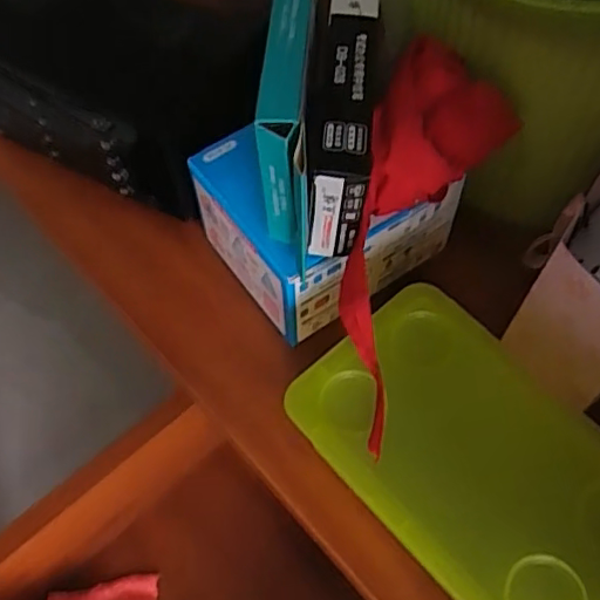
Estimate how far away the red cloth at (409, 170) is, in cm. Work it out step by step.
Edges: (514, 111), (369, 451)
Actual size ~ 18.8 cm
Apparent size = sqrt((514 - 369)**2 + (451 - 111)**2) = 370 px
Focal length ~ 660 px
Distance from the camera = focal length * actual size / apparent size = 660 * 18.8 / 370 = 33.5 cm
